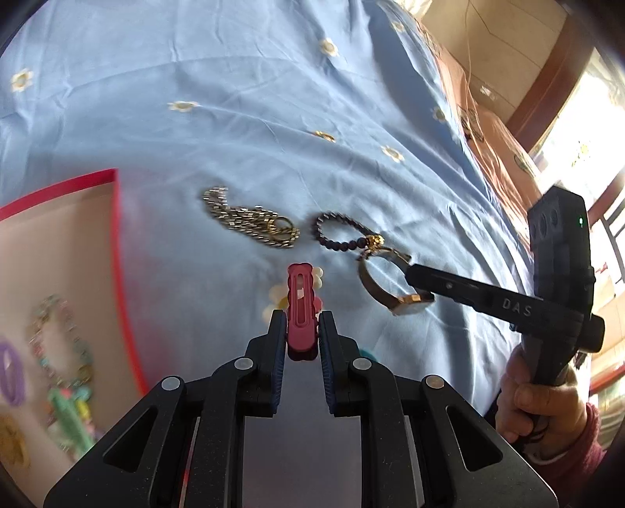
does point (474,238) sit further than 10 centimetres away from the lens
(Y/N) Y
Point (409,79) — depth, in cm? 44.3 centimetres
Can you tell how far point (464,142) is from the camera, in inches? 19.5 inches
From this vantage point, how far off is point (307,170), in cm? 25.4 centimetres
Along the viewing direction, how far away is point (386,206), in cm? 26.6 centimetres
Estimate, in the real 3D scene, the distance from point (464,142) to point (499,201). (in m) 0.244 metres
